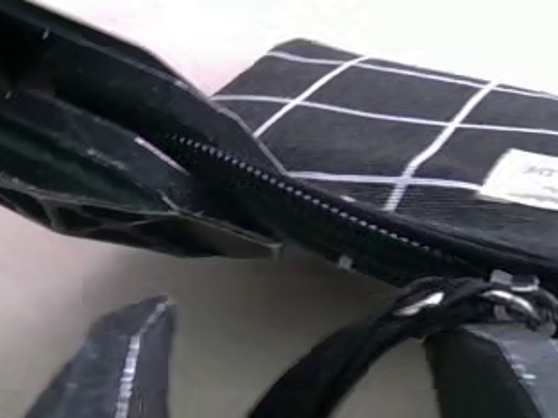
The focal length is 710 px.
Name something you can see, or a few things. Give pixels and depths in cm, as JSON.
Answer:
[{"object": "slider", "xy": [498, 300], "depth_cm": 8.7}]

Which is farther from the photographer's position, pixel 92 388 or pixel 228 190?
pixel 228 190

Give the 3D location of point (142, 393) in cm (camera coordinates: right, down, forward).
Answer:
(-1.4, 1.9, 7.3)

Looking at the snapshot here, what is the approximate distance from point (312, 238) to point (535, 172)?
4.4 cm

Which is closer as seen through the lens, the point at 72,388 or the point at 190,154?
the point at 72,388

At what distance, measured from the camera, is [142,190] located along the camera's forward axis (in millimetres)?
114

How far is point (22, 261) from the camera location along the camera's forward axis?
0.18 meters

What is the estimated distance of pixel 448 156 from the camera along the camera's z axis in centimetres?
13.3

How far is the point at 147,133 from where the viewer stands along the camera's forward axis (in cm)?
12.4

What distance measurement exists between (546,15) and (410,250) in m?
0.14

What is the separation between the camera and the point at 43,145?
117 millimetres

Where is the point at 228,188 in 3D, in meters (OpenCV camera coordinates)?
(-0.009, -0.003, 0.119)

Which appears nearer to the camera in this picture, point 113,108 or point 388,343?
point 388,343

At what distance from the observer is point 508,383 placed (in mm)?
71

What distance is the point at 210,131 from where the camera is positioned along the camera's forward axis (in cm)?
11.9

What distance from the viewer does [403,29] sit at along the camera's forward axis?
0.22 metres

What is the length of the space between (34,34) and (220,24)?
10.8 centimetres

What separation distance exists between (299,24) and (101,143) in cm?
12.3
